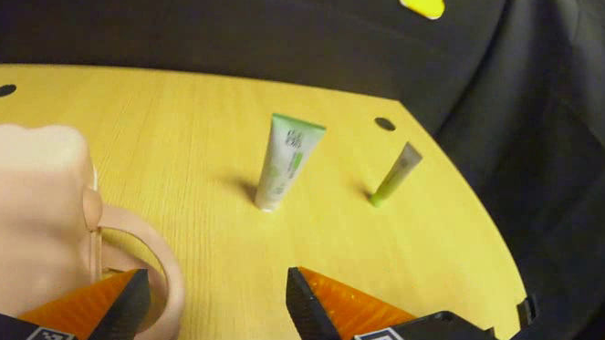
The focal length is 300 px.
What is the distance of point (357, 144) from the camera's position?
590 mm

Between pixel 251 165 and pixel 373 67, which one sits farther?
pixel 373 67

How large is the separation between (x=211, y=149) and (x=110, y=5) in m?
0.383

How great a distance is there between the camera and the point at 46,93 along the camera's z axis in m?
0.389

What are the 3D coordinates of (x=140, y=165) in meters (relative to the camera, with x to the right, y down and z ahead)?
(-0.230, -0.004, 0.371)

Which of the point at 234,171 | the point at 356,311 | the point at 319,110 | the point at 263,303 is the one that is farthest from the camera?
the point at 319,110

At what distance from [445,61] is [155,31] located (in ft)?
2.427

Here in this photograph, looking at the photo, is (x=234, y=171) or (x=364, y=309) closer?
(x=364, y=309)

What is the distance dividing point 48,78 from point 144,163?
37.4cm

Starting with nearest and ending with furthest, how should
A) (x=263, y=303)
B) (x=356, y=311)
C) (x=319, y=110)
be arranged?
(x=356, y=311), (x=263, y=303), (x=319, y=110)

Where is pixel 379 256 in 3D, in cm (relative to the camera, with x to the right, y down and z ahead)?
(11.7, 14.1, 40.1)

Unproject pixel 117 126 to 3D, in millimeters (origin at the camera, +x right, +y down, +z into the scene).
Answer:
(-304, -79, 407)

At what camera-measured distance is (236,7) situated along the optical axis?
1.490ft

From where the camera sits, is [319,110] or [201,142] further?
[319,110]

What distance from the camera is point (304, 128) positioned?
0.312m

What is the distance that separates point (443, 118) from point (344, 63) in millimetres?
434

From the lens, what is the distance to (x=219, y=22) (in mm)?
476

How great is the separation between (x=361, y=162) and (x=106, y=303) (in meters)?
0.505

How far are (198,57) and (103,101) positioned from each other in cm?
22.8

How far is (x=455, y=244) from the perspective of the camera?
1.547 ft

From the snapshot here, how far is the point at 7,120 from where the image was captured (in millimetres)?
307

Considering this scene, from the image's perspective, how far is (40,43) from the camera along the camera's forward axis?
1.243ft

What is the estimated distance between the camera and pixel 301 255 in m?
0.362
